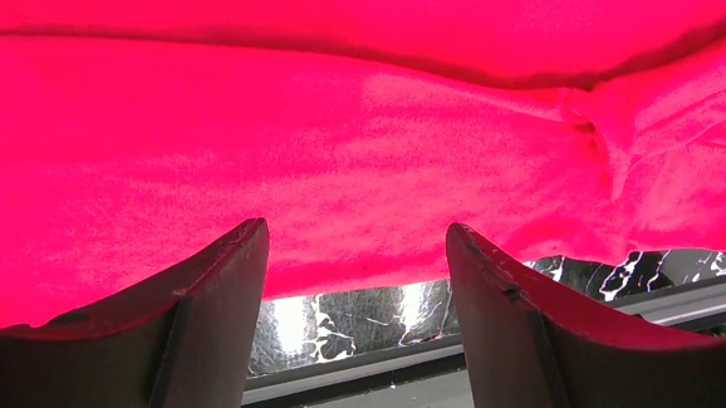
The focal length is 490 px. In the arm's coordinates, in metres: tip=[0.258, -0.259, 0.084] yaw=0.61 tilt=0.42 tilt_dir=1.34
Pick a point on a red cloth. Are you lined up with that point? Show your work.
Red cloth: pixel (510, 50)
Going straight down, the gripper lands at: (307, 129)
Gap right in the image ~ 0.090 m
Gap up in the image ~ 0.025 m
Image right, in the arm's axes = (cos(yaw), sin(yaw)) = (cos(0.61), sin(0.61)) = (0.820, 0.573)
Image up, in the arm's axes = (-sin(yaw), cos(yaw)) = (-0.573, 0.820)
Move = gap right * image right + gap up * image up = 0.090 * (0.820, 0.573) + 0.025 * (-0.573, 0.820) = (0.059, 0.072) m
Goal = tip + move = (0.258, -0.259) + (0.059, 0.072) = (0.317, -0.187) m
Length of the move = sqrt(0.059**2 + 0.072**2) = 0.093 m
Lined up (within 0.02 m)? 0.093 >= 0.02, so no
